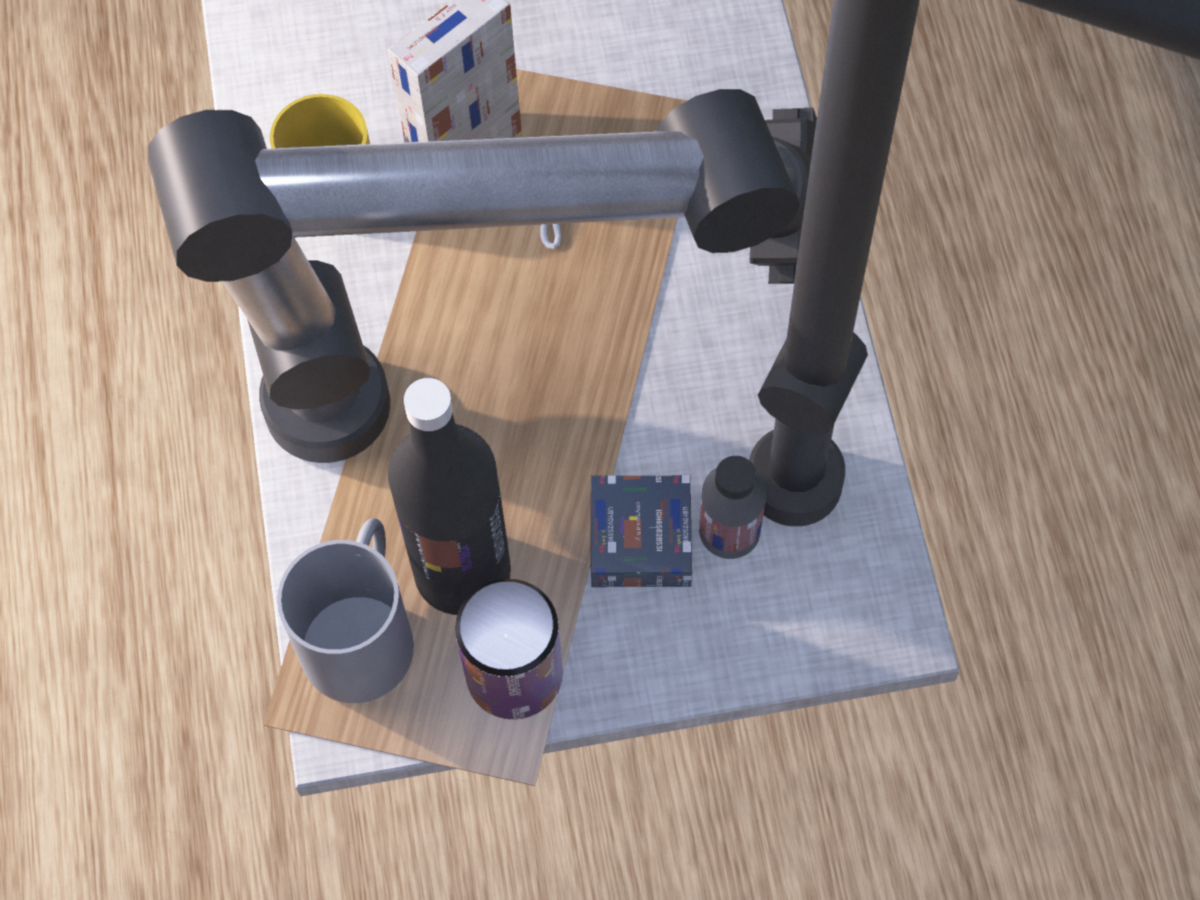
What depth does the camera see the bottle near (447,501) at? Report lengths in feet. approximately 4.7 ft
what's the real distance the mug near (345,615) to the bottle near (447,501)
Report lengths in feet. approximately 0.7 ft
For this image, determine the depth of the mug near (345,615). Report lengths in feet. approximately 5.2 ft
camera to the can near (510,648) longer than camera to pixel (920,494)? no
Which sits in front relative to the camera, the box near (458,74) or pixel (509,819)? the box near (458,74)
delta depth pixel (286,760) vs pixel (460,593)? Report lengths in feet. approximately 2.8 ft
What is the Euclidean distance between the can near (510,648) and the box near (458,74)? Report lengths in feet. approximately 1.5 ft
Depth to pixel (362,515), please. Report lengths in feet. approximately 5.4 ft
